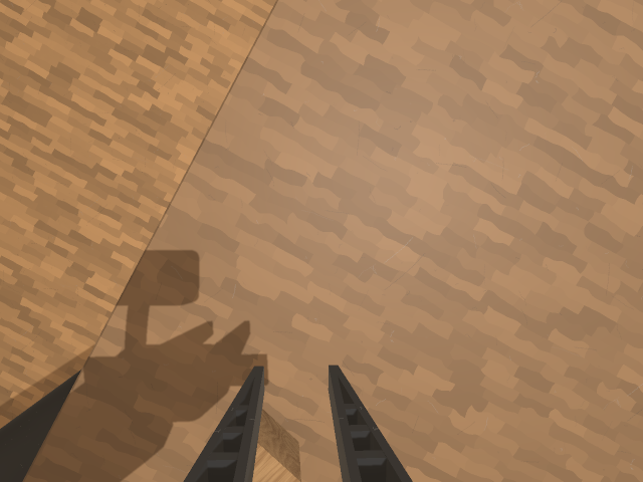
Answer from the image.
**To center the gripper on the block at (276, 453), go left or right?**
left

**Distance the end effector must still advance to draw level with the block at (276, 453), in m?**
about 0.107 m

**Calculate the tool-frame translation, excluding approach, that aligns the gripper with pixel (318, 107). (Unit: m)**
right: 0.019 m, then up: 0.132 m

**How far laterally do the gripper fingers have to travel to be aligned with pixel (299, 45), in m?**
right: 0.004 m

